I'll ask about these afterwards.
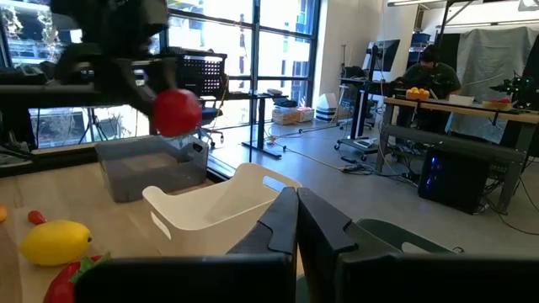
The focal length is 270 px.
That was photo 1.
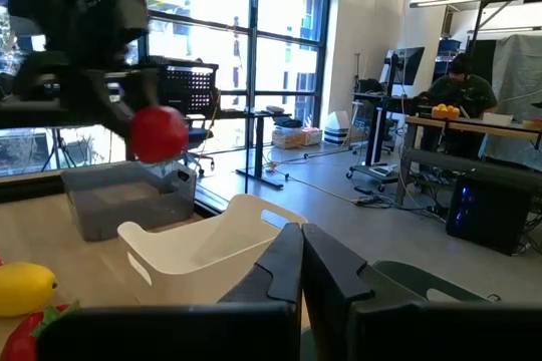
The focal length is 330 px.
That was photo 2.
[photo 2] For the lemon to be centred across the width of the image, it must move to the right.
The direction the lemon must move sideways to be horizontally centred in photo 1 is right.
